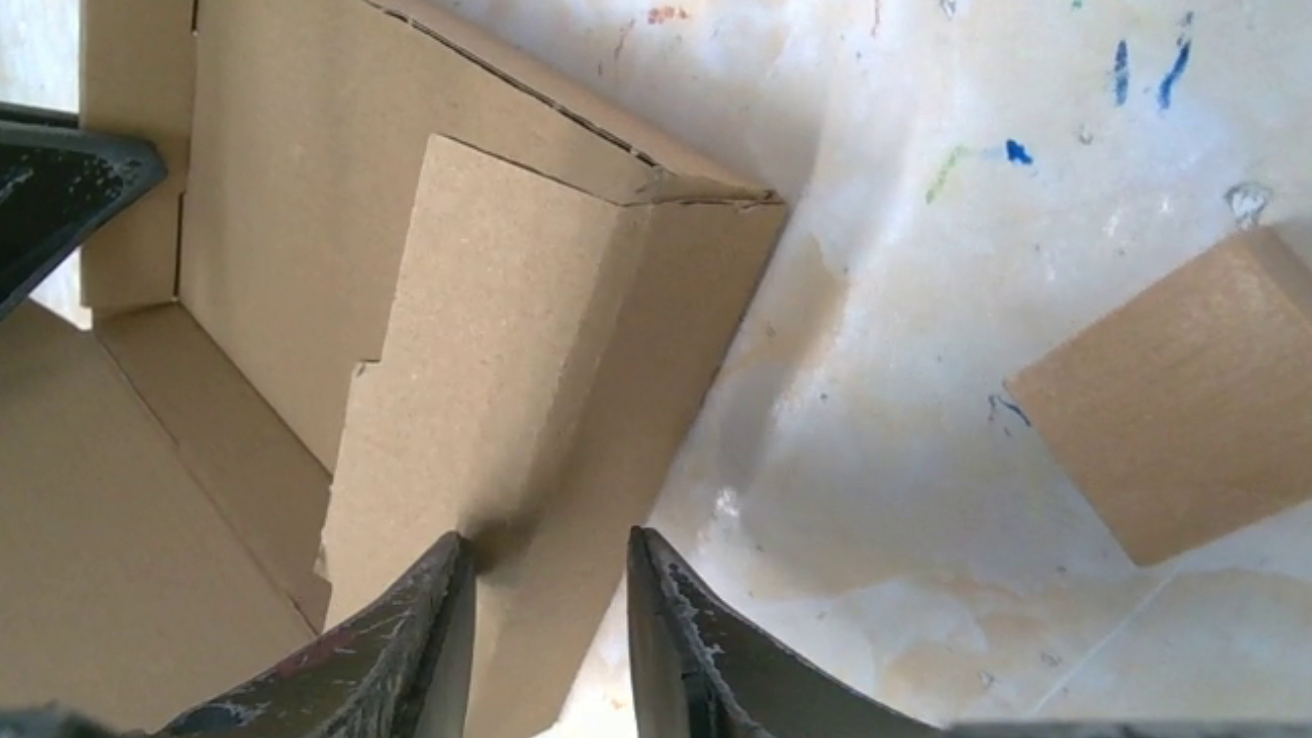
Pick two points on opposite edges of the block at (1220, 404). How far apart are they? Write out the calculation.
True span ≈ 2.4 cm
Edges: (1145, 289), (1287, 507)
Span in the image = √((1287 - 1145)² + (507 - 289)²) = 260 px
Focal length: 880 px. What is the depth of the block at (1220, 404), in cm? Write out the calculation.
Depth = focal length × true span / span in the image = 880 × 2.4 / 260 = 8.1 cm
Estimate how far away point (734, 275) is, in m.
0.14
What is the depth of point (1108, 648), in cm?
11.6
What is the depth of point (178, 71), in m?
0.25
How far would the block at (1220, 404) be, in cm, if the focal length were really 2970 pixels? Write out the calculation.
Depth = focal length × true span / span in the image = 2970 × 2.4 / 260 = 27.4 cm
